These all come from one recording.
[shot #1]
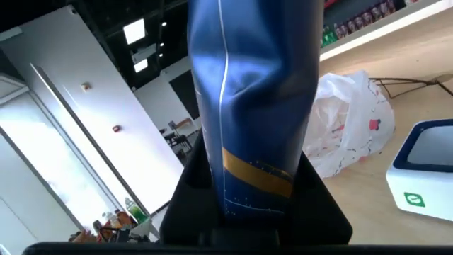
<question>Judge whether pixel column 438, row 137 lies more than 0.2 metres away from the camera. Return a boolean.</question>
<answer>True</answer>
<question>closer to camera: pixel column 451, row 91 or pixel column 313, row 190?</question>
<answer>Pixel column 313, row 190</answer>
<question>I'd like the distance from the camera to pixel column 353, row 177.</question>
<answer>0.408 metres</answer>
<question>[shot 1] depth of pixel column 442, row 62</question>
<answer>0.534 metres</answer>
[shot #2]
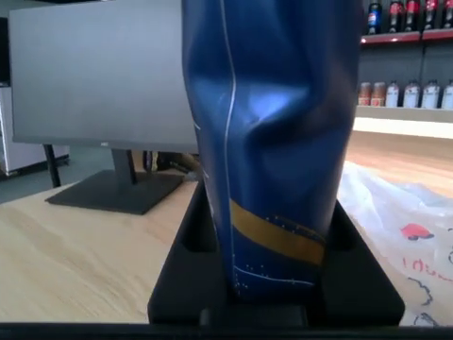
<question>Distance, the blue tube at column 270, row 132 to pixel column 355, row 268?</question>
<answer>0.045 metres</answer>
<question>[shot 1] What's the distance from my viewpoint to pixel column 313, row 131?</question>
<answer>0.653 metres</answer>
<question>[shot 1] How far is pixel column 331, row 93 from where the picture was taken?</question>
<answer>0.579 metres</answer>
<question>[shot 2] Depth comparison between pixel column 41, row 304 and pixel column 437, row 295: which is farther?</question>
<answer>Pixel column 41, row 304</answer>
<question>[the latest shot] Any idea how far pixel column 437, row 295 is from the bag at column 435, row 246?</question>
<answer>0.051 metres</answer>
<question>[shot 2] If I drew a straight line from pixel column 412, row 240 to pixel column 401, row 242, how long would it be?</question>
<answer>0.012 metres</answer>
